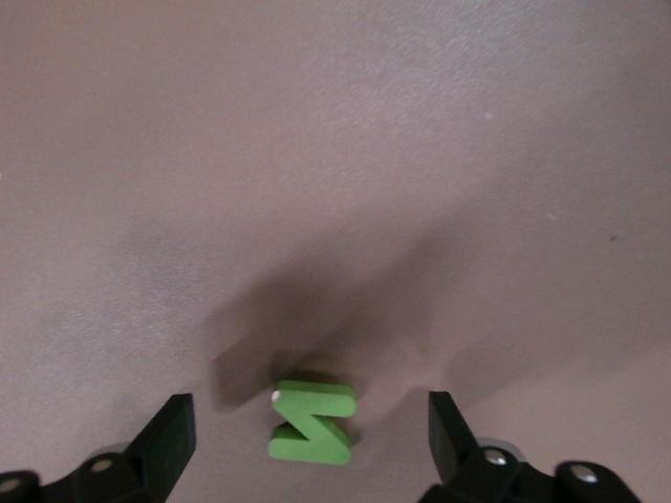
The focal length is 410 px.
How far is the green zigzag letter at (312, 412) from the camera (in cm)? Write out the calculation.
Physical size: about 3.1 cm
Opposite edges: (307, 461), (315, 383)
Size in pixels = sqrt((315 - 307)^2 + (461 - 383)^2) = 78 px
Depth = focal length * physical size / size in pixels = 410 * 3.1 / 78 = 16.3 cm
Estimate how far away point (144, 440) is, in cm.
11.7
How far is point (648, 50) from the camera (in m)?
0.133
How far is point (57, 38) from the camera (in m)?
0.141
